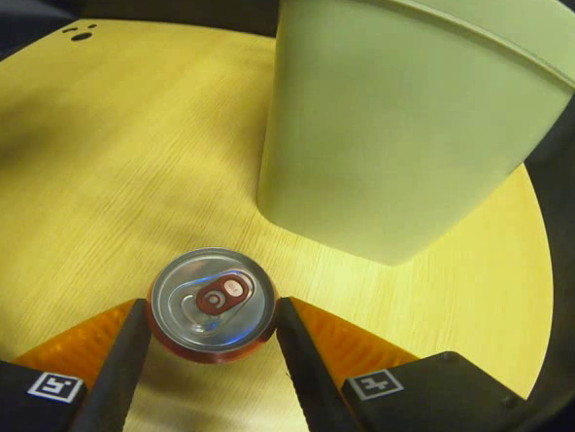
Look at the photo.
What's the length of the vector from the spot at x=261, y=94 to the open bin at x=414, y=96?
13in
which is deeper the open bin at x=414, y=96 or the spot at x=296, y=334
My answer is the open bin at x=414, y=96.
Farther one, the worktop at x=74, y=175 or the upright pop can at x=211, y=304?
It's the worktop.
